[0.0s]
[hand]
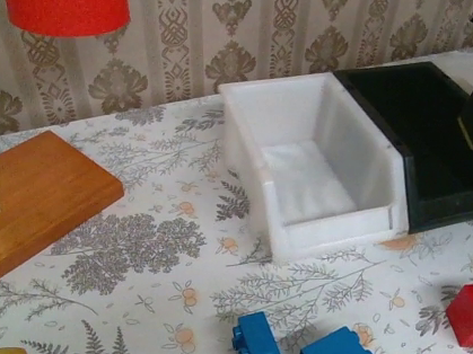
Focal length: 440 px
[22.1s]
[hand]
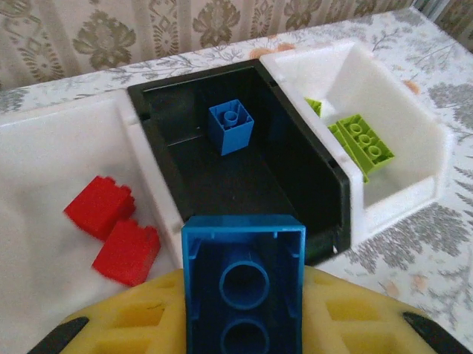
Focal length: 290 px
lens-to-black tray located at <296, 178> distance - 252 millimeters
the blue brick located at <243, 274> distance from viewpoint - 89 millimeters
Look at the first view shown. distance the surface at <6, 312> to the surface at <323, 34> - 489 millimeters
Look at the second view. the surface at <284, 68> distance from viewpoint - 278 millimeters
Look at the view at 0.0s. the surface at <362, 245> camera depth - 367 millimeters
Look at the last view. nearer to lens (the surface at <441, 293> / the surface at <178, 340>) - The surface at <178, 340>
